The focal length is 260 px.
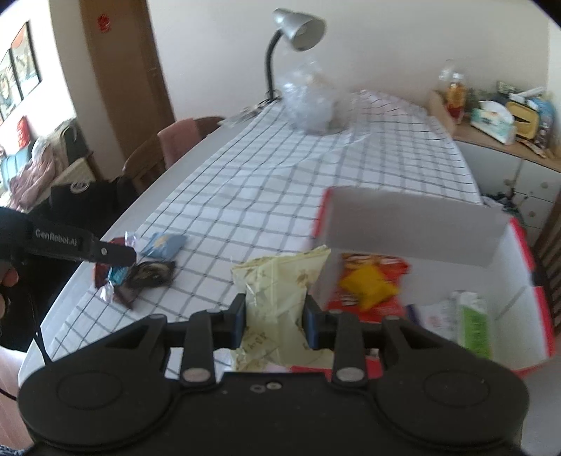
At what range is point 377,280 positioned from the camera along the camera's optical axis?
293 mm

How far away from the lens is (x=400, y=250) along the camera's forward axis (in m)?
0.36

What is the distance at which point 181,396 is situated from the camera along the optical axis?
49 millimetres

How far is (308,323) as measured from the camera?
0.352 feet

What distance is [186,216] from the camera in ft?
1.67

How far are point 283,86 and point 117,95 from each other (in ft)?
6.68

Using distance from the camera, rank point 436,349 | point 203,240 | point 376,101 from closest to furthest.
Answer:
1. point 436,349
2. point 203,240
3. point 376,101

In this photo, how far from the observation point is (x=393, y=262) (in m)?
0.32

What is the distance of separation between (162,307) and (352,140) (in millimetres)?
622

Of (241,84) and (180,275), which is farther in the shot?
(241,84)

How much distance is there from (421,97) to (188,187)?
38.08 inches

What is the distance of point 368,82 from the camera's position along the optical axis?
2.905ft

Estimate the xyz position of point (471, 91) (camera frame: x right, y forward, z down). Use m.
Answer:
(0.762, 0.675, -0.572)

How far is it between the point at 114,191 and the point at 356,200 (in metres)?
0.83

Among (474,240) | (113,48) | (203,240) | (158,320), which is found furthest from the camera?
(113,48)

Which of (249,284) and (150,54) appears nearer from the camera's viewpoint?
(249,284)

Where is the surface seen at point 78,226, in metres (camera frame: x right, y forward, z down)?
(-0.655, 0.685, -0.042)

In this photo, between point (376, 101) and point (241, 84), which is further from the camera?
point (241, 84)

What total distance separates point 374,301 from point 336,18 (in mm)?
1047

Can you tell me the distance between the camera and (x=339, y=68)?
0.89 meters

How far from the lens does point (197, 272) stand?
0.40 m

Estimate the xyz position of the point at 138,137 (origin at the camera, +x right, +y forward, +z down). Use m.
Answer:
(-1.353, 2.190, -1.002)

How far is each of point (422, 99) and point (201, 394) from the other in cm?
118.4
